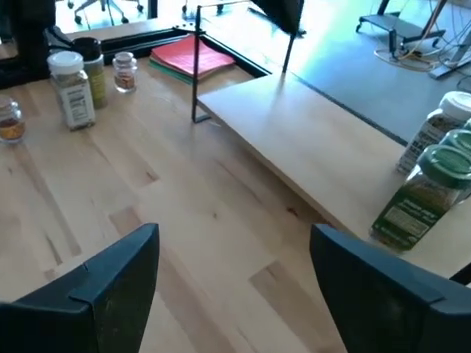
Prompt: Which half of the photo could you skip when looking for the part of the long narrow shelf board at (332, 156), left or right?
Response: Left.

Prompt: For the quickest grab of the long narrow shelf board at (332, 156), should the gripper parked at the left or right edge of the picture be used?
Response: Right.

